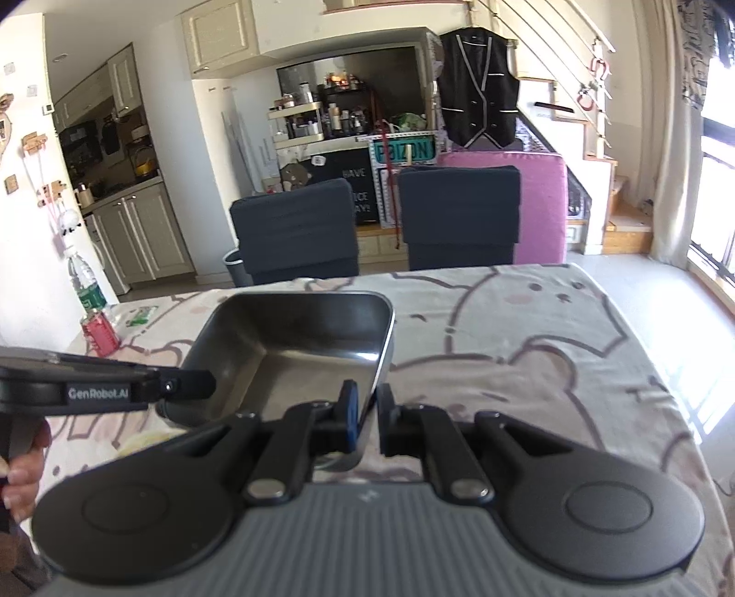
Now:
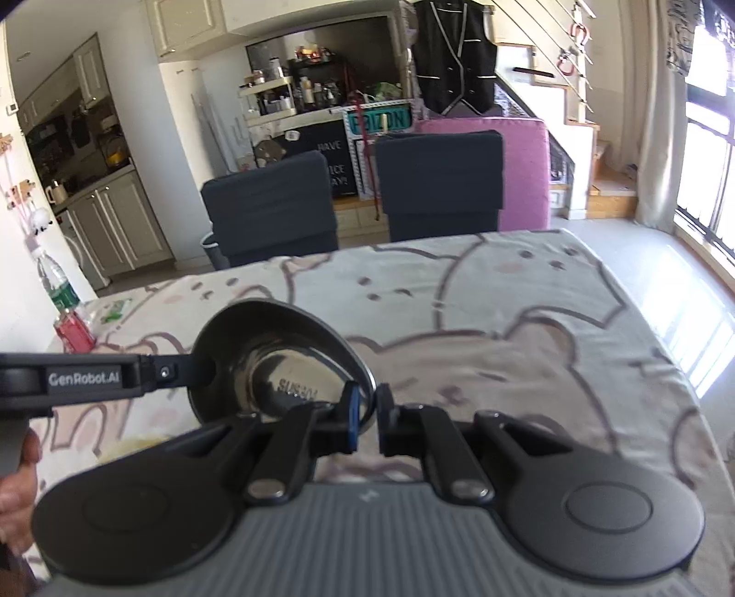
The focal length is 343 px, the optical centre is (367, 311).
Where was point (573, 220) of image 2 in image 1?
[589, 255]
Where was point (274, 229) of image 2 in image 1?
[297, 251]
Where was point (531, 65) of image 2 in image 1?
[552, 100]
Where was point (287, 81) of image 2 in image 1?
[316, 106]
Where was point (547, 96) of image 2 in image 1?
[567, 131]
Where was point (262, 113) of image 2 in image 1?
[290, 136]
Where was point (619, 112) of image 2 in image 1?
[637, 147]
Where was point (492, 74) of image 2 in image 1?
[514, 108]
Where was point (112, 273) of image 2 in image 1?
[133, 281]
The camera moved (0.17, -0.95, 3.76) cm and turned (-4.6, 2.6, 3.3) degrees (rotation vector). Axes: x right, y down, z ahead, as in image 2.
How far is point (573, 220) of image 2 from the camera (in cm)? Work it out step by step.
In image 1: (589, 255)
Lens distortion: too large to triangulate
Depth by eye ≈ 204.3 cm
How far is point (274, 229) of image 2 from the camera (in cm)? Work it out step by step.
In image 1: (297, 251)
Lens distortion: small
Without the rotation = (297, 251) rotated by (4.6, -2.6, -3.3) degrees = (275, 226)
Shift in y = 226 − 229 = -3 px, too small to triangulate
Depth by eye ≈ 99.0 cm
